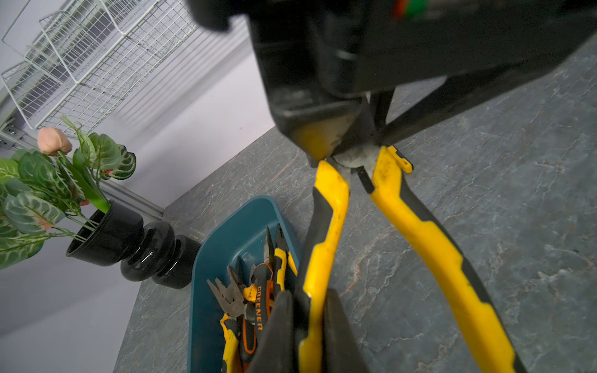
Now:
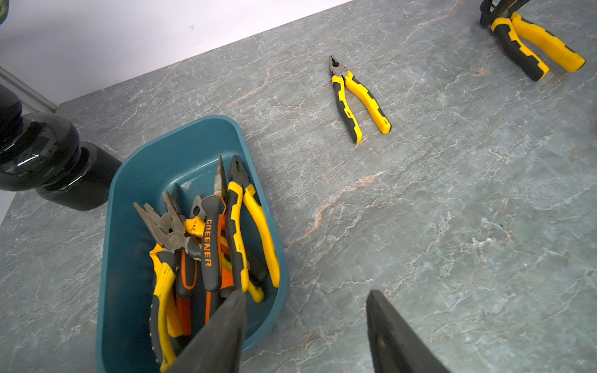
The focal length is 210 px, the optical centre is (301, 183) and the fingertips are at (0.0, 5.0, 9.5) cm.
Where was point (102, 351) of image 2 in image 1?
out of view
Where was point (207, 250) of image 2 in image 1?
[258, 315]
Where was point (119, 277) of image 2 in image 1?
[201, 344]
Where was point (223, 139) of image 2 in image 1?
[266, 213]
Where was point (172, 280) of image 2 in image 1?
[236, 345]
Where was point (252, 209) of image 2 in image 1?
[295, 270]
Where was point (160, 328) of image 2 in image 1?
out of view
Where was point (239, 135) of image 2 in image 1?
[275, 209]
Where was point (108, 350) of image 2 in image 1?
out of view
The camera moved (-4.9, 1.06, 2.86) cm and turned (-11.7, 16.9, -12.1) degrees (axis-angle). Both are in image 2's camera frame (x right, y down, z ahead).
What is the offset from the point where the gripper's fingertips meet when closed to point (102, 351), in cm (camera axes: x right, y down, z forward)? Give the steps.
Same point in image 1: out of view, so can't triangulate
Depth by eye ≈ 16.3 cm
Right of the camera ≈ -15.5 cm
Down from the camera ≈ 12.2 cm
Offset = (right, down, depth) - fingertips = (-15.5, 12.2, 16.3) - (0.0, 5.0, 9.5) = (-15.5, 7.2, 6.8) cm
Between the fingers? no
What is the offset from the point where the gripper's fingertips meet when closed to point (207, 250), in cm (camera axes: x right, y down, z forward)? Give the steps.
Same point in image 1: (258, 315)
Lens distortion: small
Corrected for the turn = (258, 315) rotated by (11.7, -16.9, 12.1) degrees = (171, 255)
Shift in x = 171 - 207 = -36 px
Pixels from centre = 171 - 301 = -130 px
Depth = (focal length × move right - pixels from centre × move ahead) / shift = (210 × (-4.9) - (-130) × 2.86) / (-36) = (-1029 - (-371.8)) / (-36) = -657.2 / (-36) = 18.3 cm
Right of the camera ≈ -8.2 cm
Down from the camera ≈ 5.5 cm
Offset = (right, down, depth) - fingertips = (-8.2, 5.5, 18.3) - (0.0, 5.0, 9.5) = (-8.2, 0.5, 8.8) cm
Between the fingers? no
